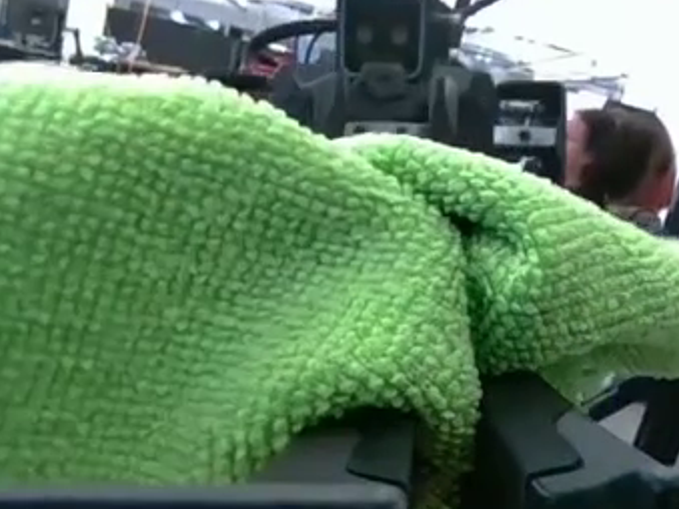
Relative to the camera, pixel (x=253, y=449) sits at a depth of 7.8cm.
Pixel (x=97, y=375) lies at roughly 8.3cm from the camera.
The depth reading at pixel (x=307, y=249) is 8.6cm.
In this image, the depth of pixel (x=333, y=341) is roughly 7.9cm.
